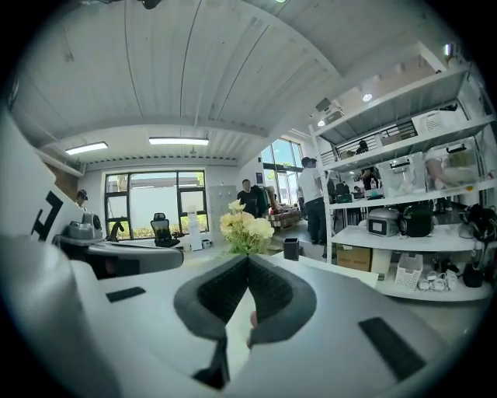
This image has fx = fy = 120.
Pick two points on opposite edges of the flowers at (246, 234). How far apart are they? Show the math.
Actual size ≈ 14.5 cm
Edge pixels: (221, 217), (267, 249)
Apparent size = sqrt((267 - 221)^2 + (249 - 217)^2) = 56 px
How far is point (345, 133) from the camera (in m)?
1.077
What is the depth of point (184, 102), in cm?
143.8
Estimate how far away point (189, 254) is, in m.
2.708
